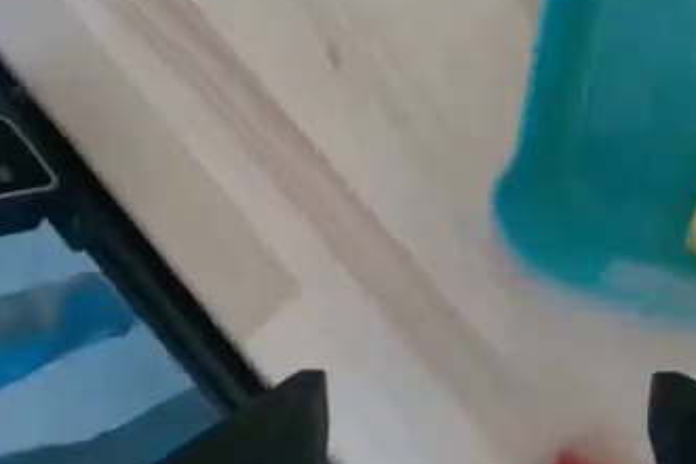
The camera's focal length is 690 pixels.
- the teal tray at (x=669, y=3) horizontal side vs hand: Right
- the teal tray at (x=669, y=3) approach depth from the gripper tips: 5.5in
